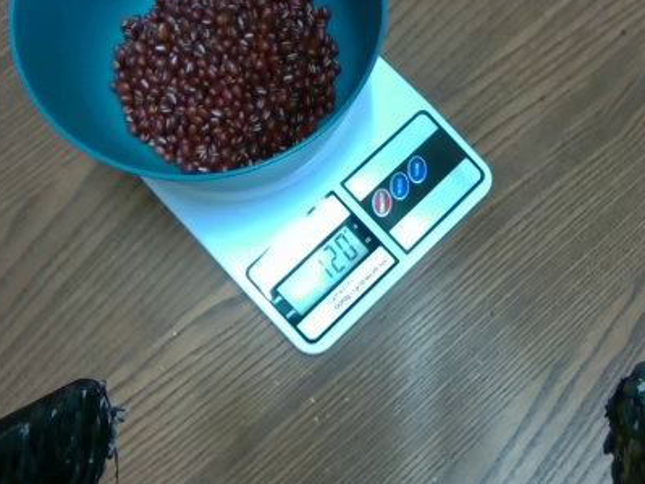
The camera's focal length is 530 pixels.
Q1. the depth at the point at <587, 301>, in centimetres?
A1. 30 cm

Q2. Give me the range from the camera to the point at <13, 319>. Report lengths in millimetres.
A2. 319 mm

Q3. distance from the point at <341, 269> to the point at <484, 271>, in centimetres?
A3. 9 cm

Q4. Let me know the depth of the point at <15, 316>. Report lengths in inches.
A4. 13 in

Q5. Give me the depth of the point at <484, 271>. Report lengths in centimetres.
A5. 31 cm

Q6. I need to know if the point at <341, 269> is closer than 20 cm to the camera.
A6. no

